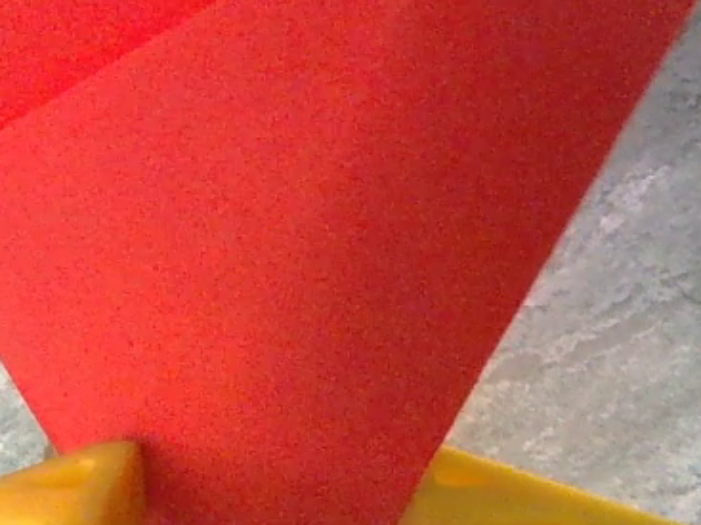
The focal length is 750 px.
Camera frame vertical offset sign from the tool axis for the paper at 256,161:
Up
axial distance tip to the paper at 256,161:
0.012 metres
